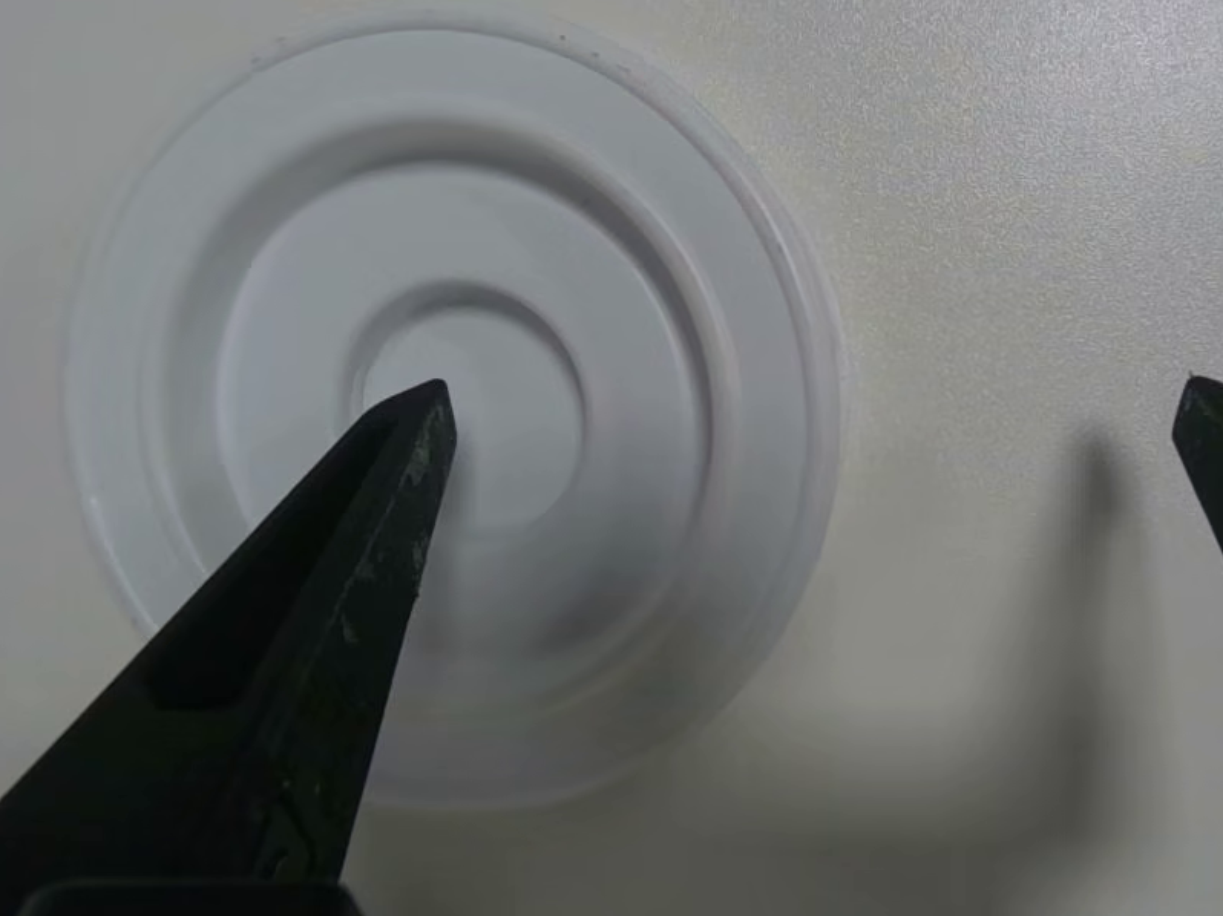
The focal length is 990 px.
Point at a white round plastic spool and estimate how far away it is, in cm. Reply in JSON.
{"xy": [452, 202], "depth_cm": 12.9}
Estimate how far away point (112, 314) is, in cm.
13.0
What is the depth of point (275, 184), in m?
0.127
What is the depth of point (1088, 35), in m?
0.142
